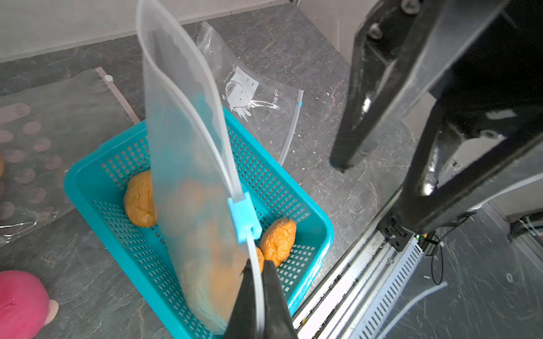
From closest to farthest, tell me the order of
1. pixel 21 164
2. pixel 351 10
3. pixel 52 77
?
1. pixel 21 164
2. pixel 52 77
3. pixel 351 10

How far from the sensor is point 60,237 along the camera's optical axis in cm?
34.4

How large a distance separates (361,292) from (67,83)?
2.421 ft

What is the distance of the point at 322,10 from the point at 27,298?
1025 millimetres

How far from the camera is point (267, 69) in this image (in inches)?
24.87

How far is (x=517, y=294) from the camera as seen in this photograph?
61.1 centimetres

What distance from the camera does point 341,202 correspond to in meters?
0.547

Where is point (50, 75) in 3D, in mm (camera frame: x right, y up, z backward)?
(-466, 186, -424)

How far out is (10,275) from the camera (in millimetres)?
282

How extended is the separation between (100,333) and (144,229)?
140mm

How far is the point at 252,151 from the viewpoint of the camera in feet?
1.336

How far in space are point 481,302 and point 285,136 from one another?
0.593 meters

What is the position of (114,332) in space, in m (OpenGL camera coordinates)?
(-0.234, -0.225, -0.330)

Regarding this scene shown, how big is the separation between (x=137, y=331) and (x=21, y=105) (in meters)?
0.439

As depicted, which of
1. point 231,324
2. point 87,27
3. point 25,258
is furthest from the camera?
point 87,27

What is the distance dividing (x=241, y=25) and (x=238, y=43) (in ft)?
0.265

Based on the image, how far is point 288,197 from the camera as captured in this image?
1.354 ft

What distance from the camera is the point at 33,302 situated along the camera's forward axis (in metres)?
0.285

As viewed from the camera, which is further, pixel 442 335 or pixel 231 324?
pixel 442 335

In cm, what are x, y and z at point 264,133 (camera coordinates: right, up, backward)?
(-1.9, 8.8, -54.5)

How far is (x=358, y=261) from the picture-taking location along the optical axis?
50.6 centimetres

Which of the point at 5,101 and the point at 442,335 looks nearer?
the point at 5,101

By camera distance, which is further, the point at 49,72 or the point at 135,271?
the point at 49,72
